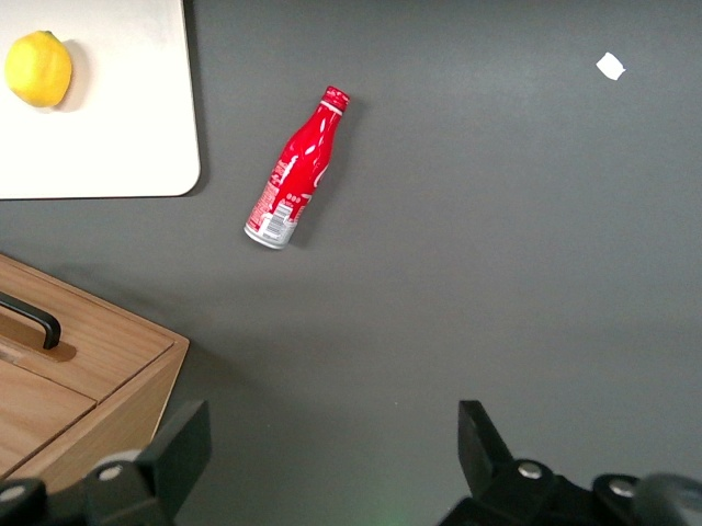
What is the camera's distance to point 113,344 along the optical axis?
1.591 feet

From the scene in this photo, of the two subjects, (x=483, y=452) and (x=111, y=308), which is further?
(x=111, y=308)

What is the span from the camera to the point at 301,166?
0.454m

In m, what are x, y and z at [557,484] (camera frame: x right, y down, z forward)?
(0.044, 0.048, 0.091)

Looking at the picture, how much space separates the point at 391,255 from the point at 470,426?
402 mm

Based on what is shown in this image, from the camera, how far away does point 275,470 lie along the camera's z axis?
60.0cm

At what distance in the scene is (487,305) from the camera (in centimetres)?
52.6

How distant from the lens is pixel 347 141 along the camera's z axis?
492mm

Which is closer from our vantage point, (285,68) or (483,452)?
(483,452)

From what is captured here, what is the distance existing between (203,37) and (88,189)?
23.3 centimetres

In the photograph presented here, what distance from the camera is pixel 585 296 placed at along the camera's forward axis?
20.34 inches

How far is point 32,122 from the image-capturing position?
507mm

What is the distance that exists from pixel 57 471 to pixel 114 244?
0.924 feet

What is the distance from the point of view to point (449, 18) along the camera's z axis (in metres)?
0.456

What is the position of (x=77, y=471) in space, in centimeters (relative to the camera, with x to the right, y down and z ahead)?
(-25.7, 19.2, 38.5)

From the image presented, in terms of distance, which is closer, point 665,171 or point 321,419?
point 665,171

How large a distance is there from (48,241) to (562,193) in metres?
0.643
